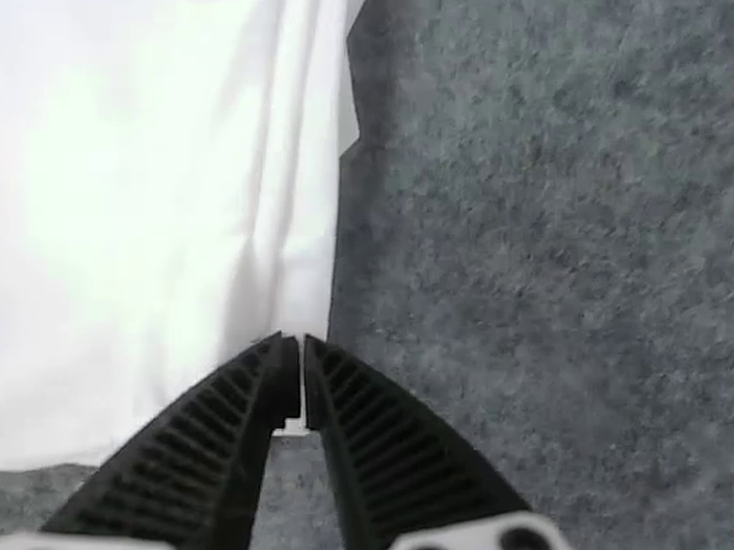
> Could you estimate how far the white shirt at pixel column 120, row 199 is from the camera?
13.2 centimeters.
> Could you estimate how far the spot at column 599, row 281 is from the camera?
15.2 centimeters.
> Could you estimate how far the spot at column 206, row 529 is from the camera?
8.0 centimeters.
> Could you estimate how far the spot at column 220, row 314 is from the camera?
13.3 centimeters.
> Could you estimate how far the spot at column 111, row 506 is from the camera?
8.3 centimeters.
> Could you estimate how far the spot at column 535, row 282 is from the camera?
15.0 centimeters.
